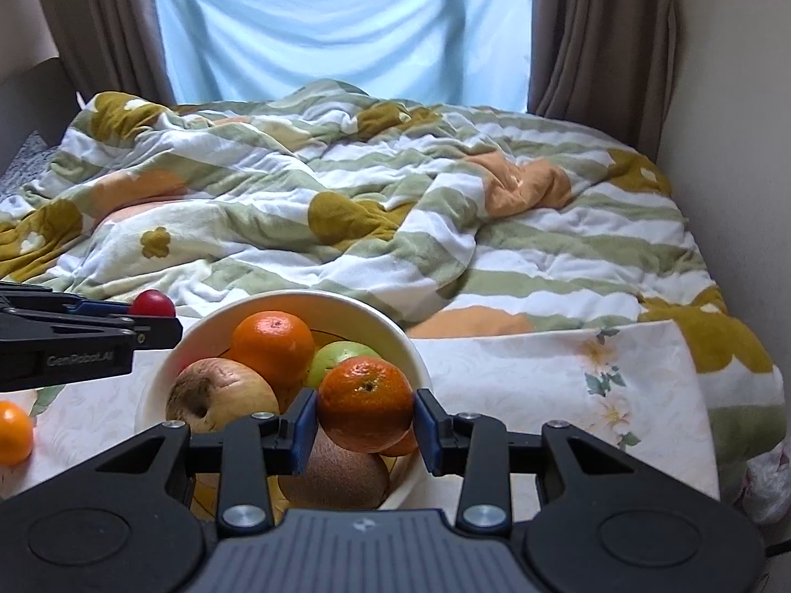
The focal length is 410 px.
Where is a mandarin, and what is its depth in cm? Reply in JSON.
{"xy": [364, 398], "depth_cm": 12.4}
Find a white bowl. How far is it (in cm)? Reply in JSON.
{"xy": [330, 313], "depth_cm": 29.9}
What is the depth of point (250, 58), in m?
1.229
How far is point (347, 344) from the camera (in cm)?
24.5
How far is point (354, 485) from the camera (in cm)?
19.6
